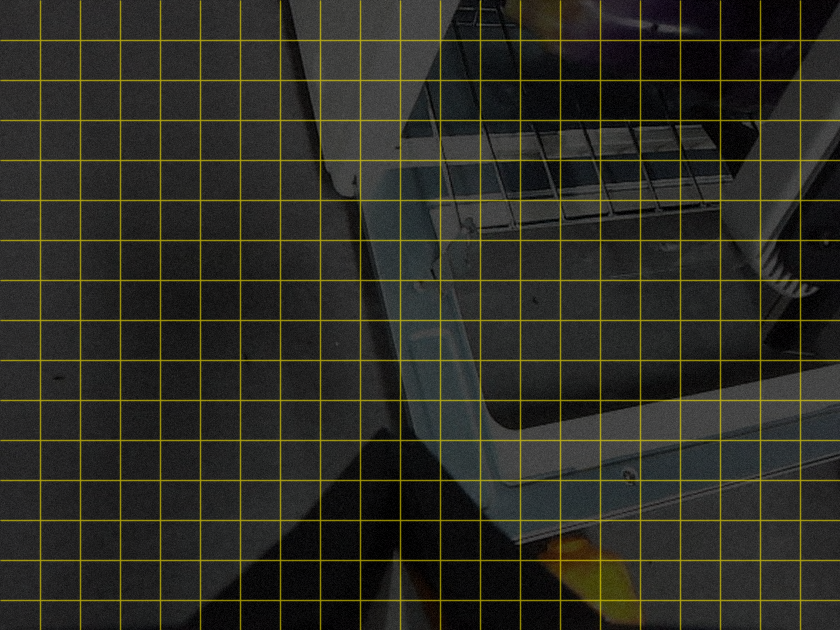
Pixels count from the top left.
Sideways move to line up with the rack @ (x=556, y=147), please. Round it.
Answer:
8 centimetres right to line up with the rack @ (x=556, y=147).
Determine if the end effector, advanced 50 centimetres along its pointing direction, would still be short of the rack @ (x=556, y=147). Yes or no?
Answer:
No.
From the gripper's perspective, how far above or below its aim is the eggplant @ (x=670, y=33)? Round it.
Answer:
Shift 8 centimetres up to line up.
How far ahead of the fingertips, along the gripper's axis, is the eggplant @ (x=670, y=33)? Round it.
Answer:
Close to 17 centimetres.
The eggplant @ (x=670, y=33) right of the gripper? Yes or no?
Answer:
Yes.
